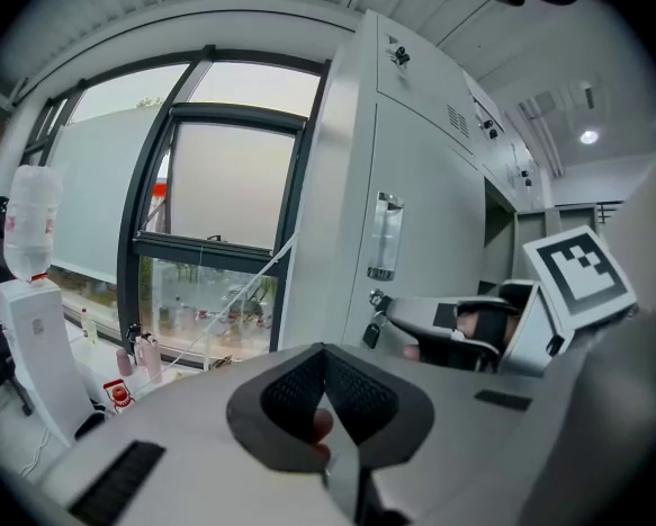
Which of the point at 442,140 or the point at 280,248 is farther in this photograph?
the point at 280,248

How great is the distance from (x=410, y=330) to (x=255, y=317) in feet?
3.968

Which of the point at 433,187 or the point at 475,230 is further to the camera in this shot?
the point at 475,230

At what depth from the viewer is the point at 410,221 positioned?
21.5 cm

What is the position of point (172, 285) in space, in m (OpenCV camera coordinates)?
(-1.035, 0.157, 0.891)

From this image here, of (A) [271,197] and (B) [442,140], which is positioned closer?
(B) [442,140]

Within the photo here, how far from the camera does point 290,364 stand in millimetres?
82

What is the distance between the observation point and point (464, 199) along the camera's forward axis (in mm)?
252

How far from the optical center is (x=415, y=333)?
0.131m

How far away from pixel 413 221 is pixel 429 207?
0.041m

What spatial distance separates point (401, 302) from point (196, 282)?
1192 mm

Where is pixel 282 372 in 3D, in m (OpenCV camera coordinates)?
(-0.022, 0.053, 0.073)

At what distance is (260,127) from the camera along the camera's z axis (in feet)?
2.710

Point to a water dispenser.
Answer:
(32, 306)

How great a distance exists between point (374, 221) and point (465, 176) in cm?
24.2

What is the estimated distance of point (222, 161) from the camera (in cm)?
84.7

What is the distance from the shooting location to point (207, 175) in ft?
2.785

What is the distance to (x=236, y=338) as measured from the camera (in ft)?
3.695
